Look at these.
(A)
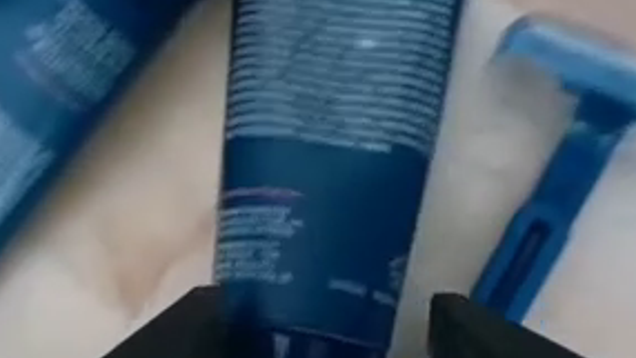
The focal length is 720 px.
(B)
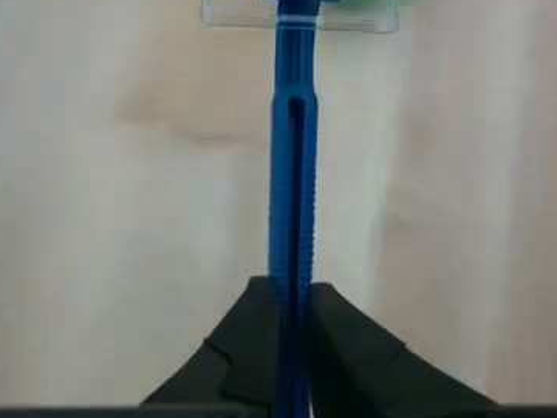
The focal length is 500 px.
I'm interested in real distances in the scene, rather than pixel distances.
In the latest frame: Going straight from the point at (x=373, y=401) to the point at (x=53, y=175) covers 12.3 cm.
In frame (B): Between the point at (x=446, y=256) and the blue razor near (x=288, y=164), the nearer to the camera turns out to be the blue razor near (x=288, y=164).
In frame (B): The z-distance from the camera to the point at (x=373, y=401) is 6.1 cm.
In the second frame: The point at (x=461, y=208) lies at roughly 16.9 cm from the camera.
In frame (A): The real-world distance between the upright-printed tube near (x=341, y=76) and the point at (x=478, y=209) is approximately 4.1 cm.
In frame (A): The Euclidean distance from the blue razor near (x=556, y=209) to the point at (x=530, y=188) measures 0.7 cm.
